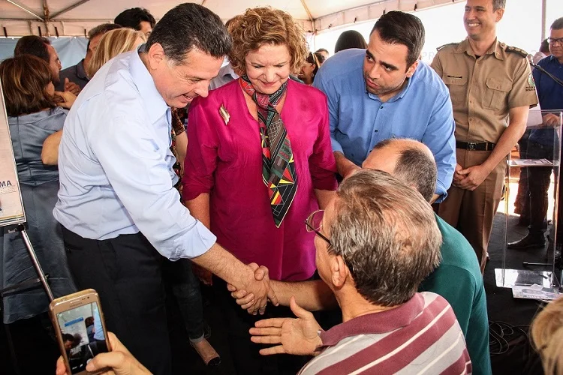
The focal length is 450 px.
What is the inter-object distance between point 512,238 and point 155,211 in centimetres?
425

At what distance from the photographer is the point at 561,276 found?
3582 mm

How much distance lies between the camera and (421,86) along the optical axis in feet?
7.80

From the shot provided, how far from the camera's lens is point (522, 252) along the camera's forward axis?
4.39 meters

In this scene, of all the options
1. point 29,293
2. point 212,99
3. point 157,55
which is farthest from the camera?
point 29,293

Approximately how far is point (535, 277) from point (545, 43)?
327cm

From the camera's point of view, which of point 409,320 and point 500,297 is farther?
point 500,297

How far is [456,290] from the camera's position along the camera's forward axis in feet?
4.63

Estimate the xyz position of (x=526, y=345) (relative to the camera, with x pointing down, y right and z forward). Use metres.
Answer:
(0.84, 1.31, 2.41)

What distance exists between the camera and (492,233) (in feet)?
16.4

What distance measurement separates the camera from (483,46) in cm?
338

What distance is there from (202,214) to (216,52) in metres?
0.80

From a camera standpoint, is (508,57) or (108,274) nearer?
(108,274)

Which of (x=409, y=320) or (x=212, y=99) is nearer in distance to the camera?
(x=409, y=320)

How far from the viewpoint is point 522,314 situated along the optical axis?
3.36 metres

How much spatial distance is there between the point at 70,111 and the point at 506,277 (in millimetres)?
3590

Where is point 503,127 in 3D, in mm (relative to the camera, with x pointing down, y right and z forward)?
(-465, 1706, 3471)

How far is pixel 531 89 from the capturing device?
3.35 meters

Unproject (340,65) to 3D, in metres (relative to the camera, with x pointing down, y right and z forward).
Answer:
(-0.68, 0.33, 2.50)

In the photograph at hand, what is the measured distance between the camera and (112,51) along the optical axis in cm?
241

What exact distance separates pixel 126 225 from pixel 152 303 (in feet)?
1.20

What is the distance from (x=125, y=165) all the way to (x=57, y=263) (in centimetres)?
200

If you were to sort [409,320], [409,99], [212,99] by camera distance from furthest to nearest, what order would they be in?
[409,99] → [212,99] → [409,320]
